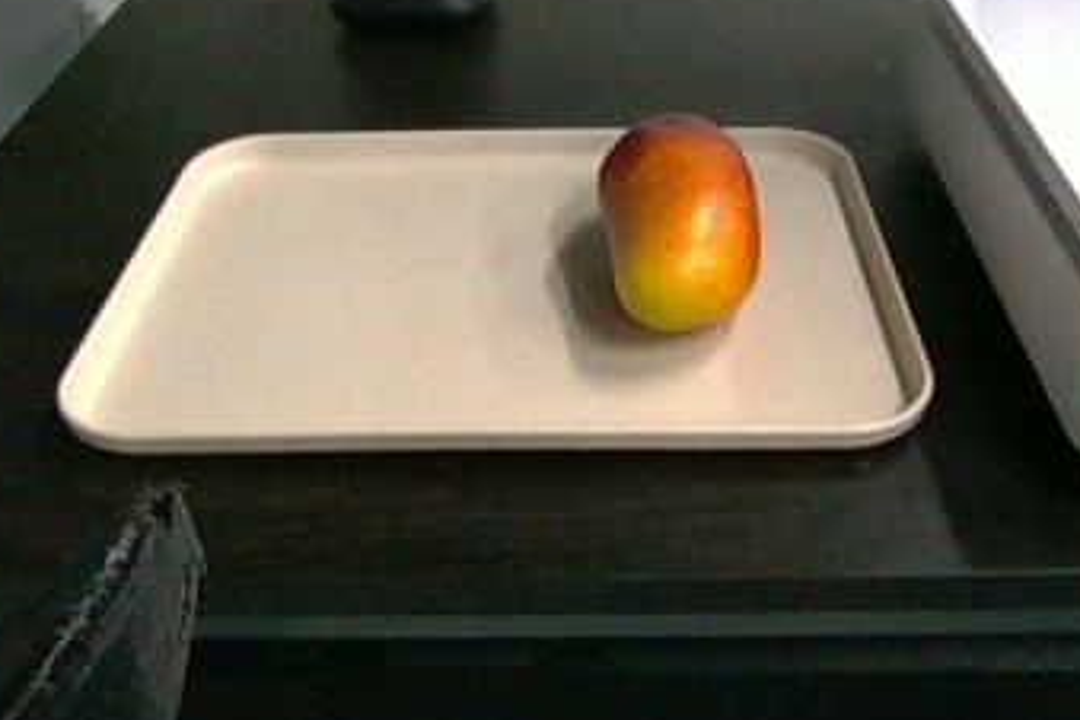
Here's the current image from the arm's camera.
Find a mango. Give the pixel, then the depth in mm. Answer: (680,221), 461 mm
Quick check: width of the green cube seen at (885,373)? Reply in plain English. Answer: This image doesn't seem to have a green cube in it.
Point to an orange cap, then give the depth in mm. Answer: I can't spot any orange cap.
